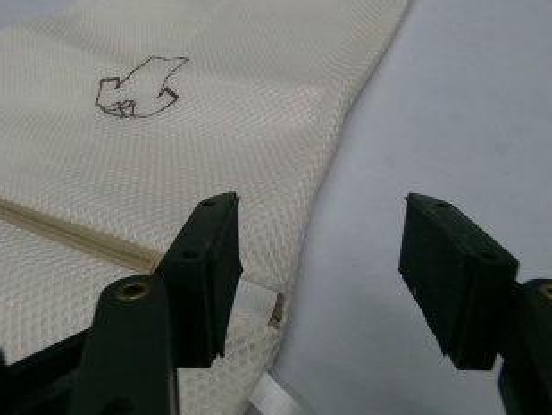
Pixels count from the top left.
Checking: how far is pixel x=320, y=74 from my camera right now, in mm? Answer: Pixel x=320, y=74 sits about 248 millimeters away.
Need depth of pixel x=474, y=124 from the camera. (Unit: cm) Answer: About 20.9 centimeters.
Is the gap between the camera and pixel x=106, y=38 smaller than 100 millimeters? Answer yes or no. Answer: no
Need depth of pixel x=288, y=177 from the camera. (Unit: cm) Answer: Approximately 19.7 centimeters.
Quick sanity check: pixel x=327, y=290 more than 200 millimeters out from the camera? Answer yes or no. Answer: no
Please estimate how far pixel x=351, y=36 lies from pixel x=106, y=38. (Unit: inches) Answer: It comes to 7.5 inches.
